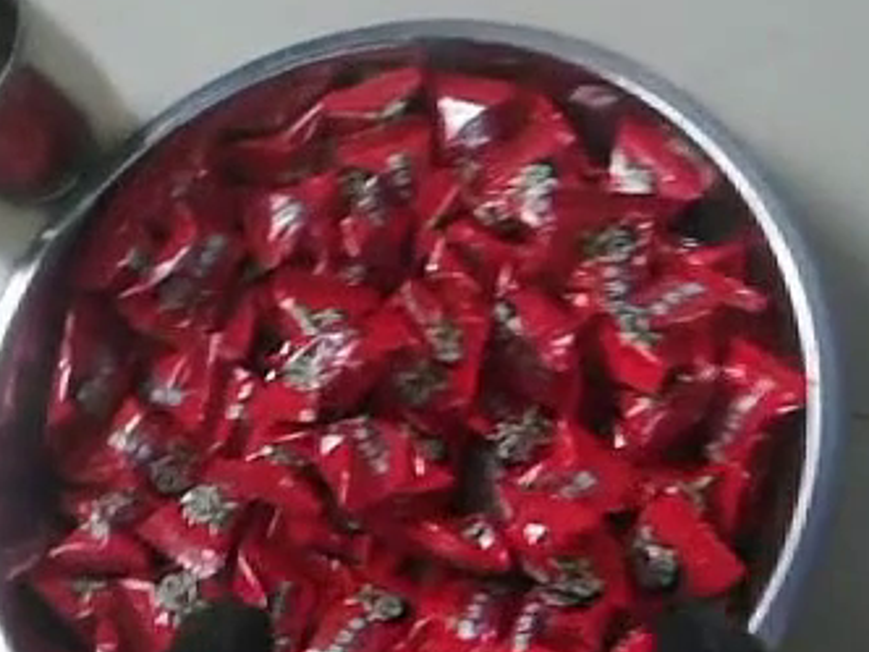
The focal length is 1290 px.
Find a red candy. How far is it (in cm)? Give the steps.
Pixel: (407, 383)
Edge pixels: (49, 390), (757, 522)
Apparent span = sqrt((757 - 49)^2 + (522 - 390)^2) = 720 px
Physical span ≈ 19.5 cm
Depth = focal length * physical span / apparent span = 1290 * 19.5 / 720 = 34.9 cm
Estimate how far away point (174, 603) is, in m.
0.34
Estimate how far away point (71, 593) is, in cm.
33.9
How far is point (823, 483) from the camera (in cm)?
28.9
